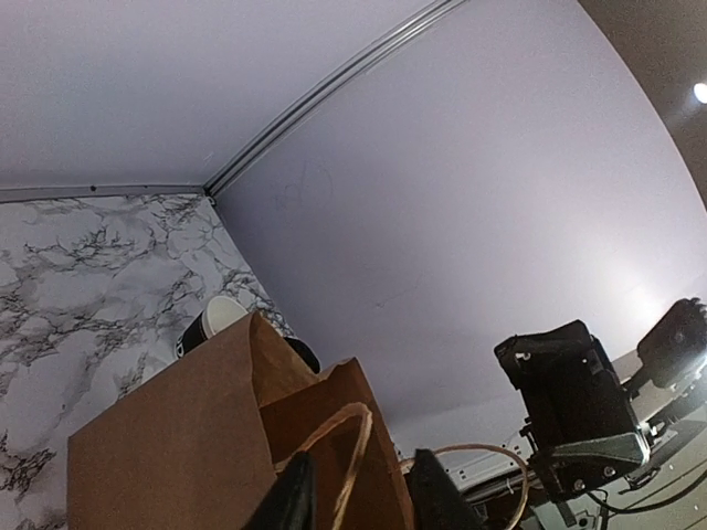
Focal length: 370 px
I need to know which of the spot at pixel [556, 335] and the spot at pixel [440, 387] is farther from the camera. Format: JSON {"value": "spot at pixel [440, 387]"}
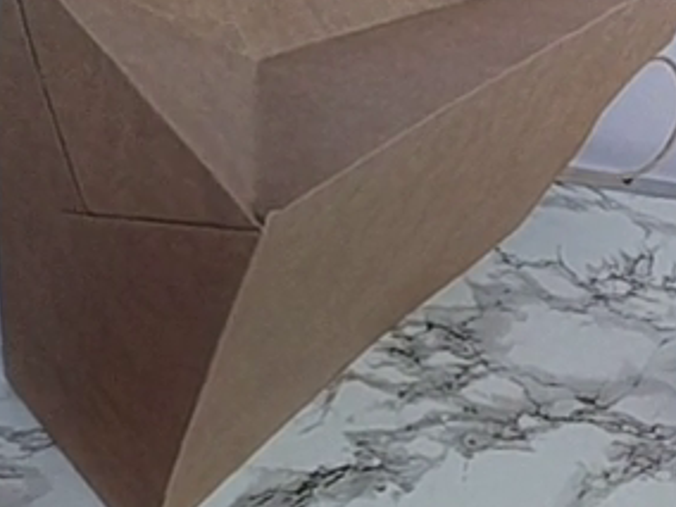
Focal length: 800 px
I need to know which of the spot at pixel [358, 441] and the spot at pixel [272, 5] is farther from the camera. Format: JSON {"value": "spot at pixel [358, 441]"}
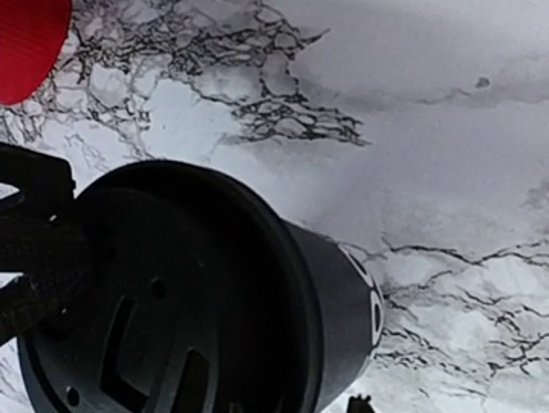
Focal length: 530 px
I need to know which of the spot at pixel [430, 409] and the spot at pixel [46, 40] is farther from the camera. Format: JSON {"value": "spot at pixel [46, 40]"}
